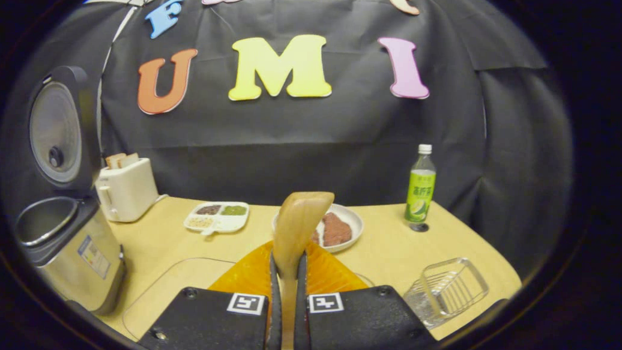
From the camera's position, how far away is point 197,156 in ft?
1.945

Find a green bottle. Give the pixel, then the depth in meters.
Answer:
[421, 187], 0.391 meters

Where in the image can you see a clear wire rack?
(449, 288)

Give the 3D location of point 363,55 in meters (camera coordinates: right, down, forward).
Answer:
(0.210, -0.479, 0.553)

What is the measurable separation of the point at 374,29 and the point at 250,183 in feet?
2.744

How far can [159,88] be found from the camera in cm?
49.9

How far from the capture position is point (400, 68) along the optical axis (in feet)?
1.803

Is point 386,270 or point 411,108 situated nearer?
point 386,270

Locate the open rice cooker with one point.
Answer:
(62, 241)

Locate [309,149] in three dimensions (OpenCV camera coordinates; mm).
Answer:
(-4, -95, 625)

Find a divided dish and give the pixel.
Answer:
(218, 217)

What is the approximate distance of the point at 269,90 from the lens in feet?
1.890

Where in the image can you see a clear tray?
[179,283]

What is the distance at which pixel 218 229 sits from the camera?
383 mm

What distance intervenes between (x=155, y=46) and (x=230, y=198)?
84.5cm

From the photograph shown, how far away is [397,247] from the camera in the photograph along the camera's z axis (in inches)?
13.69

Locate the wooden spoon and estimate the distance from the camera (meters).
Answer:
(301,217), 0.099 meters

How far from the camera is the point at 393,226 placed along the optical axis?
437mm

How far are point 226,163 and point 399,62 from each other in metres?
0.764

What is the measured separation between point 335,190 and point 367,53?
58.2 cm

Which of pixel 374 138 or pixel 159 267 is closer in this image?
pixel 159 267

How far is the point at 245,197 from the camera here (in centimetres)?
65.2
